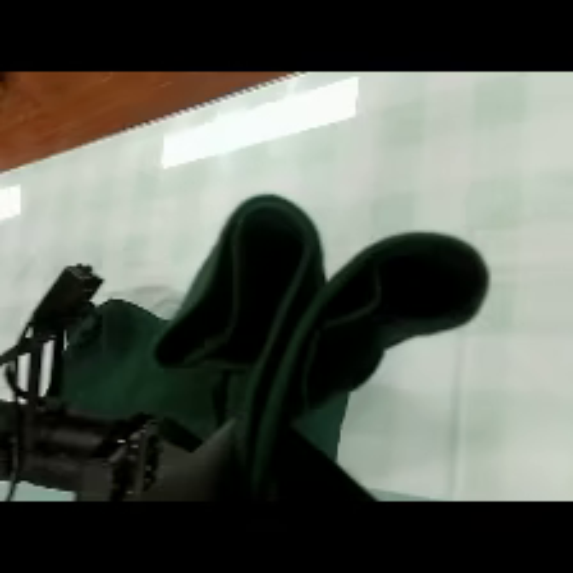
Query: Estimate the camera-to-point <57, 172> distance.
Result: Approx. 802 millimeters
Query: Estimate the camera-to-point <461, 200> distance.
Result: Approx. 434 millimeters
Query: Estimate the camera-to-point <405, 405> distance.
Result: Approx. 432 millimeters
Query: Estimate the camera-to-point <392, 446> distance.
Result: Approx. 433 millimeters
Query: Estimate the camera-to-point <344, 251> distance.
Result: Approx. 490 millimeters
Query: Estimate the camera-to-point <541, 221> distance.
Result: Approx. 397 millimeters
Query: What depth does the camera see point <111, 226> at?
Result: Approx. 699 millimeters
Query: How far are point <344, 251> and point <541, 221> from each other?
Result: Approx. 150 millimeters
